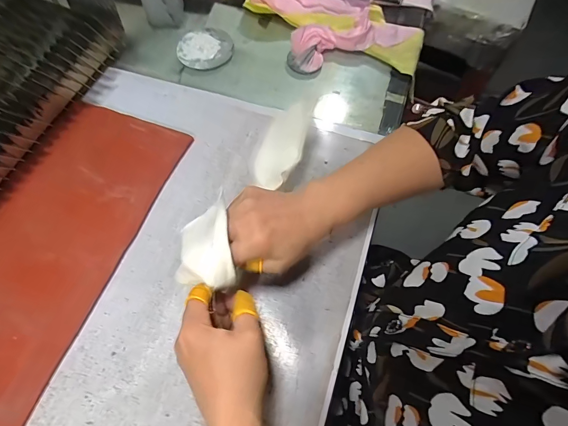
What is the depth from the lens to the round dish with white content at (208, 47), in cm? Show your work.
Edges: (176, 49), (233, 49)
True size parallel to the image plane ≈ 8.7 cm
Size in the image = 233 - 176 = 57 px
Focal length ≈ 330 px
Distance from the camera = focal length · true size / size in the image = 330 · 8.7 / 57 = 50.4 cm
